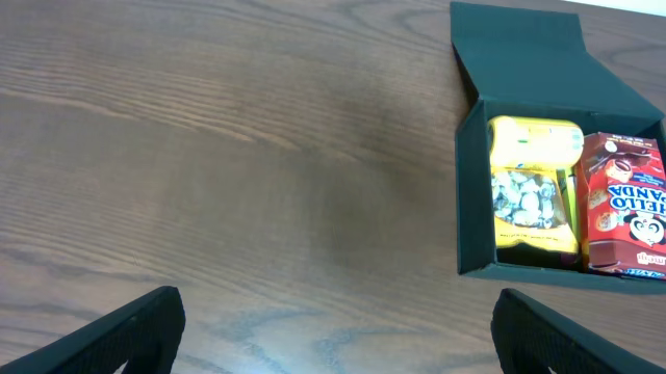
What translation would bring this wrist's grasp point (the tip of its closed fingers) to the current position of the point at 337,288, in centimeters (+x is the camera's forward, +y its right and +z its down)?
(27.2, 0.3, 7.6)

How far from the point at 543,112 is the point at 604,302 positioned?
22.1 centimetres

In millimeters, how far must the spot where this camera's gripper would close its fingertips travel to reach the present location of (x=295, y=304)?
283

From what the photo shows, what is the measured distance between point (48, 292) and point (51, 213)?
0.090 m

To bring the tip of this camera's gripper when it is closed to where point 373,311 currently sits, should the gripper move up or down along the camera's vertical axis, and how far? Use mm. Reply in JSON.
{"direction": "down", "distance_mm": 98}

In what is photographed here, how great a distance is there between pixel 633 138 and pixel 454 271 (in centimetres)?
22.9

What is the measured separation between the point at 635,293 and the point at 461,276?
0.602ft

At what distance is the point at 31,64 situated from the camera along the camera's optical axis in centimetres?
45.9

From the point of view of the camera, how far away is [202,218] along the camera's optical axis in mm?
390

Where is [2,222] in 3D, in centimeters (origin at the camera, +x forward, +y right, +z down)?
(38.1, -37.9, 4.0)

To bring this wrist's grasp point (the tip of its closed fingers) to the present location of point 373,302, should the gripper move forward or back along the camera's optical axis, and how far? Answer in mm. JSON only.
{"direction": "forward", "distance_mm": 268}

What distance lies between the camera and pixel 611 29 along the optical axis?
0.517 meters

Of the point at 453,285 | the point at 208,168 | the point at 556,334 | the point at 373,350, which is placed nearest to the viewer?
the point at 556,334

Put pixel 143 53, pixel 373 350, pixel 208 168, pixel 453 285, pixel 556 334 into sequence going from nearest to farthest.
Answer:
1. pixel 556 334
2. pixel 373 350
3. pixel 453 285
4. pixel 208 168
5. pixel 143 53

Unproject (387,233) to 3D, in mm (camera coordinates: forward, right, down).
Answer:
(391, 60, 53)

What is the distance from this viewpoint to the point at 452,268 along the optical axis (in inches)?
14.90

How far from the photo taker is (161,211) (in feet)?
1.283

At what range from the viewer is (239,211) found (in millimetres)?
395

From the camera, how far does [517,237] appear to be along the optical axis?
1.169 feet

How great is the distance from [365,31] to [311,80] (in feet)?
0.391

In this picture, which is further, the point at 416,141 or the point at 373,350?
the point at 416,141

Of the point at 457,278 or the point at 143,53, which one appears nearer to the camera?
the point at 457,278

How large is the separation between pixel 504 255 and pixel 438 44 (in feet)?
1.031

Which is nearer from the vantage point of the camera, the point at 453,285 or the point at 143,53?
the point at 453,285

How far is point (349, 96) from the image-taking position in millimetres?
456

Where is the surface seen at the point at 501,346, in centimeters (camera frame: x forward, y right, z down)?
(9.1, 4.5, 4.3)

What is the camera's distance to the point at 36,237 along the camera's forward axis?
37.7cm
